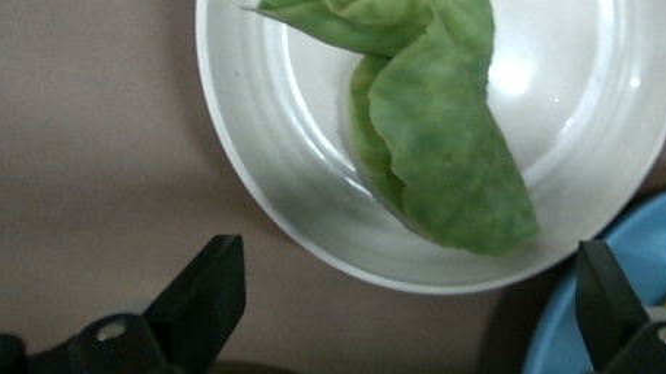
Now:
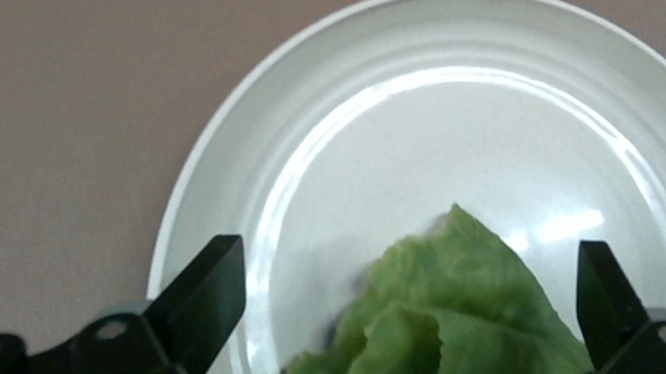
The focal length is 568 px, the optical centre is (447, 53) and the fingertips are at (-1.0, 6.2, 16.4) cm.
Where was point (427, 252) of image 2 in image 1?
out of view
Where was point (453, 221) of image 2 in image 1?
out of view
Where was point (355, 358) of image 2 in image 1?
out of view
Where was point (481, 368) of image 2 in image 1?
[433, 69]
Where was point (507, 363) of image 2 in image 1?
[449, 80]
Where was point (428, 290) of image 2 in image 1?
out of view
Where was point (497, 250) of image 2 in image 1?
[487, 15]
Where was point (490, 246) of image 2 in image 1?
[485, 9]
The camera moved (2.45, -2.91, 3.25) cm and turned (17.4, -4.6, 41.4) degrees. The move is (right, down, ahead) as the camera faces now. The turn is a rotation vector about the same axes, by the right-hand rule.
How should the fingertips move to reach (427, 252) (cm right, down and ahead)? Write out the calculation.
Same point in image 1: out of view, so can't triangulate
Depth by eye ≈ 16.9 cm
Right of the camera = (x - centre x) · depth / focal length = (427 - 447) · 16.9 / 568 = -0.6 cm
Down from the camera = (y - centre y) · depth / focal length = (252 - 53) · 16.9 / 568 = 5.9 cm
From the fingertips = (right, down, depth) - fingertips = (-0.6, 5.9, 16.9) - (-1.0, 6.2, 16.4) = (0.4, -0.3, 0.5) cm
Would the fingertips close on that exact spot? yes
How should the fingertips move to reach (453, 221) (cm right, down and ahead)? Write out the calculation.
Same point in image 1: out of view, so can't triangulate
Depth by eye ≈ 18.0 cm
Right of the camera = (x - centre x) · depth / focal length = (453 - 447) · 18.0 / 568 = 0.2 cm
Down from the camera = (y - centre y) · depth / focal length = (221 - 53) · 18.0 / 568 = 5.3 cm
From the fingertips = (right, down, depth) - fingertips = (0.2, 5.3, 18.0) - (-1.0, 6.2, 16.4) = (1.2, -0.9, 1.6) cm
Would the fingertips close on that exact spot? no
